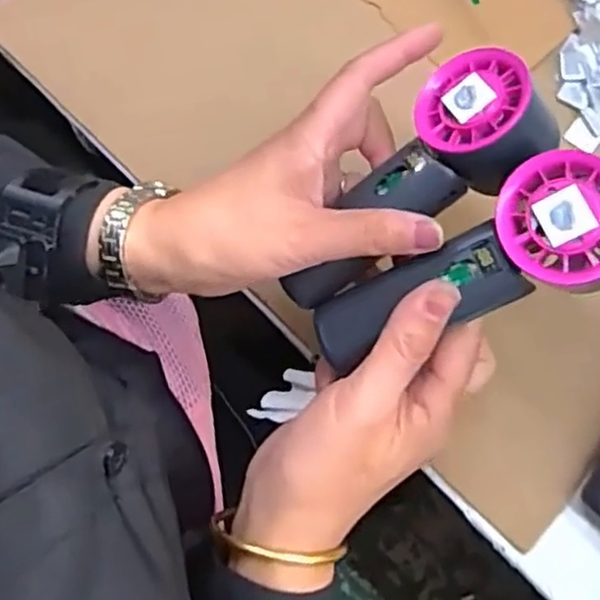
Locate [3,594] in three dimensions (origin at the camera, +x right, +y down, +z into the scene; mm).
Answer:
(-86, 82, 230)

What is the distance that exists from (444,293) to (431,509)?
2.823ft

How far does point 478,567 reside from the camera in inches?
42.69

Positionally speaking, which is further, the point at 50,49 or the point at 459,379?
the point at 50,49

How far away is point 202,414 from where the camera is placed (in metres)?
0.46

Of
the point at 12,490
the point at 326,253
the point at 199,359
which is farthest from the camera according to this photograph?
the point at 199,359

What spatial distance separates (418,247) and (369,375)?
2.38 inches

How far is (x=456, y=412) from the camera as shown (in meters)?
0.42

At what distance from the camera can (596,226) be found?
280mm

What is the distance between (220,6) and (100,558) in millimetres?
393

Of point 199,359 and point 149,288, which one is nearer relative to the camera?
point 149,288

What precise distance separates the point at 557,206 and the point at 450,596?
3.055ft

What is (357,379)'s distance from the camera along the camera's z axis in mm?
314

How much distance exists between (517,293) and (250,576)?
0.545 ft

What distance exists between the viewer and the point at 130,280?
13.18 inches

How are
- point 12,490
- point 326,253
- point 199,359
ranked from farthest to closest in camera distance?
point 199,359 → point 326,253 → point 12,490

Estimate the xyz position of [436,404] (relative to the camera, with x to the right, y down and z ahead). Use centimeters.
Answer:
(6.2, 4.4, 32.8)

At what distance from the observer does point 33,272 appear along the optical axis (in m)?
0.33

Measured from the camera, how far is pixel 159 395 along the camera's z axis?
40.5 centimetres

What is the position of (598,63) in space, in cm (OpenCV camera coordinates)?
(20.0, -15.7, 43.4)

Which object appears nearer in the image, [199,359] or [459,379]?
[459,379]

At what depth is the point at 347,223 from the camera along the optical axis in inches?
12.50

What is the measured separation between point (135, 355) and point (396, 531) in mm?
801
